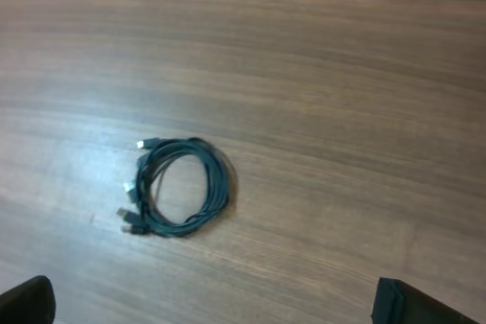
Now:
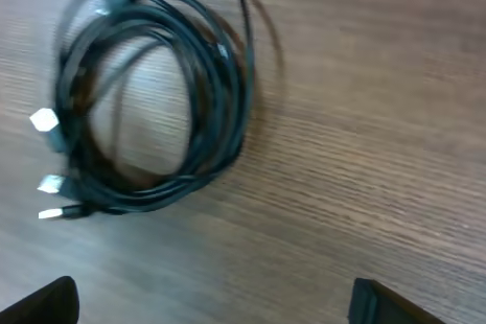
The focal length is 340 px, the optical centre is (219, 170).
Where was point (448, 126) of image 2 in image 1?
[240, 212]
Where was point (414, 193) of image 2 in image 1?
[228, 240]
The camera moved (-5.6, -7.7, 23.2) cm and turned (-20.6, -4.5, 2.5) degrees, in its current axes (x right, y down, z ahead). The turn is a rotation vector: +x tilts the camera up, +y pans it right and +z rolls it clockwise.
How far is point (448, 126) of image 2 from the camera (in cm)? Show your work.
In image 1: (240, 212)
Lens distortion: small
With the camera's turn undone = (240, 212) rotated by (20.6, 4.5, -2.5) degrees = (267, 86)
Disparity in x = 267 - 448 = -181 px
Pixels from centre = 267 - 219 = 48 px
Depth = (focal length * move right - pixels from centre * move ahead) / disparity = (340 * (-5.6) - 48 * 23.2) / (-181) = (-1904 - 1113.6) / (-181) = -3017.6 / (-181) = 16.7 cm
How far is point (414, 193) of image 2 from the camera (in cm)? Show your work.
In image 1: (228, 240)
Lens distortion: small
With the camera's turn undone = (228, 240) rotated by (20.6, 4.5, -2.5) degrees = (255, 115)
Disparity in x = 255 - 414 = -159 px
Pixels from centre = 255 - 219 = 36 px
Depth = (focal length * move right - pixels from centre * move ahead) / disparity = (340 * (-5.6) - 36 * 23.2) / (-159) = (-1904 - 835.2) / (-159) = -2739.2 / (-159) = 17.2 cm
